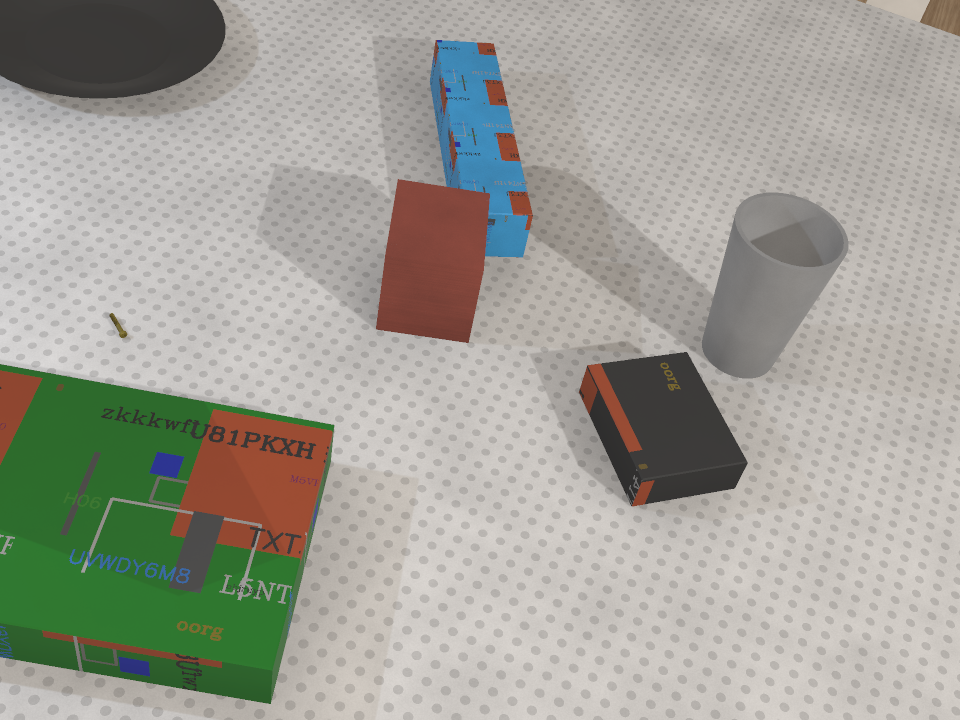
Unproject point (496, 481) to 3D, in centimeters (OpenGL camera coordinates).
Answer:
(1.0, -7.1, -71.0)

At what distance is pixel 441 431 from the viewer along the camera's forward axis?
0.73m

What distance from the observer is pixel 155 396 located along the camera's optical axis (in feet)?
2.20

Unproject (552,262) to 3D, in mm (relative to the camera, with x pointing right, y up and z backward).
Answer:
(51, 68, -848)

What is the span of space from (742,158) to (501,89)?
0.20 metres

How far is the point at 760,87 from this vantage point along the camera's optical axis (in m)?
1.04

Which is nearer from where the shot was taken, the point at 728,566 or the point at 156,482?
the point at 156,482

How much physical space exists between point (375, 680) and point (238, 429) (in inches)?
6.10

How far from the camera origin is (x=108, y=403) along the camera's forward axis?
2.171 feet

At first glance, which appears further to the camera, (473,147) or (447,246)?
(473,147)

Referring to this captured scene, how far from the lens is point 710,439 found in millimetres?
721

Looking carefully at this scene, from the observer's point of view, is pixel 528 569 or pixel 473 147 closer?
pixel 528 569

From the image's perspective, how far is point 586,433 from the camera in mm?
746

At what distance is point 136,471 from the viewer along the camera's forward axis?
0.63 meters

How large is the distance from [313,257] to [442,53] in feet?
0.72

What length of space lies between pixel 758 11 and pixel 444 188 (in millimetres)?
492

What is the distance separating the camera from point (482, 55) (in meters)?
0.94
